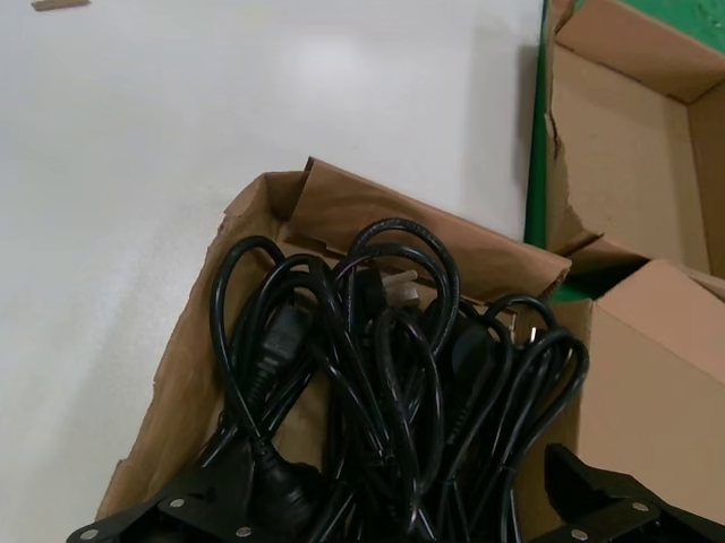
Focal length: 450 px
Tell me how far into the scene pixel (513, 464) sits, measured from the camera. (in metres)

Its depth is about 0.237 metres.

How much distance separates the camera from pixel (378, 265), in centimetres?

Maybe 28.4 centimetres.

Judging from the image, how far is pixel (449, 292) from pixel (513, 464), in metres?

roughly 0.099 metres

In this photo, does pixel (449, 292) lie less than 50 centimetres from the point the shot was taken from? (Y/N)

Y

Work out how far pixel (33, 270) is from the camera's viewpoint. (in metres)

Roughly 0.239 metres from the viewpoint.

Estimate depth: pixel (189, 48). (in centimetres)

Approximately 31.2 centimetres.

